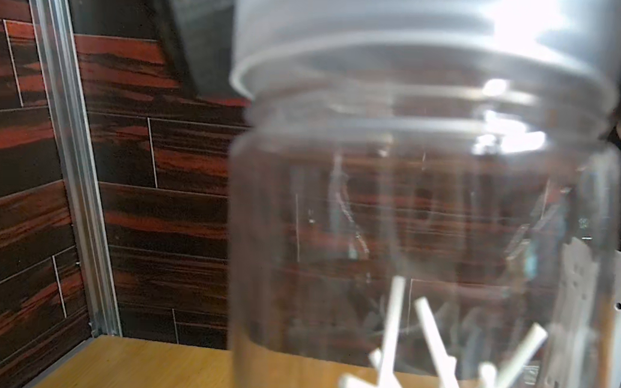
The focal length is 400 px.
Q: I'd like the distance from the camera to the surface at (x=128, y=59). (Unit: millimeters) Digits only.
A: 747
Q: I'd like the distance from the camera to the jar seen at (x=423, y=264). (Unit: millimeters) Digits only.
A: 60
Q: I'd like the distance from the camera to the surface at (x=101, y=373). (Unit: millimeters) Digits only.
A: 721
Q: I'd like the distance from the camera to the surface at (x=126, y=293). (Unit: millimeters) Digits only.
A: 860
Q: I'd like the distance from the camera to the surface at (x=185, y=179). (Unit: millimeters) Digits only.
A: 763
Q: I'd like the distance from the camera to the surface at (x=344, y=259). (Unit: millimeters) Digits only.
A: 65
